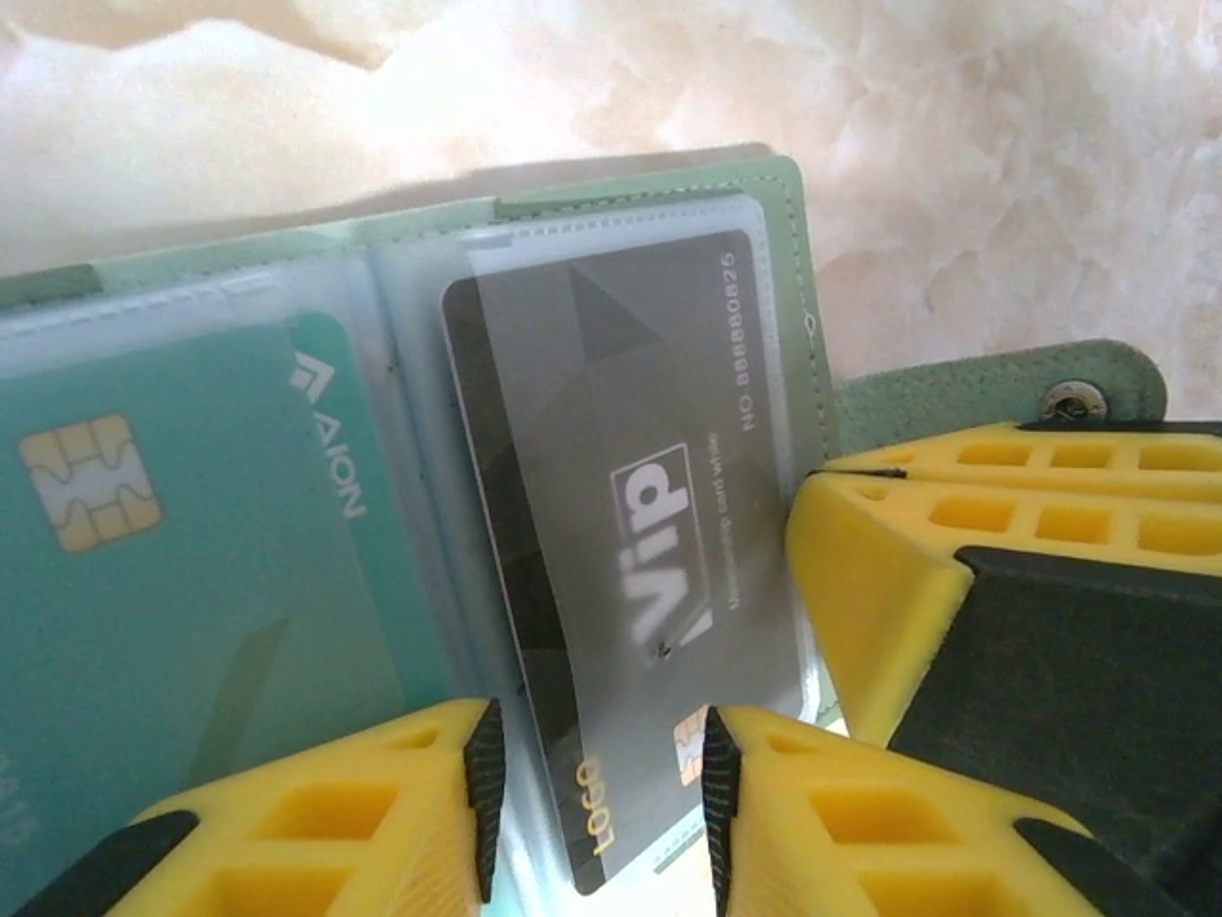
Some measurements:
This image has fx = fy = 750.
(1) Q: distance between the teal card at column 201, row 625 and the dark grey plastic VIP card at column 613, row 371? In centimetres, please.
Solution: Roughly 5.8 cm.
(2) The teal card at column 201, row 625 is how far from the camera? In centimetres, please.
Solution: It's about 7.5 cm away.
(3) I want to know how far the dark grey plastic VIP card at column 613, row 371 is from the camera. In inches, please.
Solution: It's 4.0 in away.
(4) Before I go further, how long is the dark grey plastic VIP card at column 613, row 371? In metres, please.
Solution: Estimated 0.085 m.
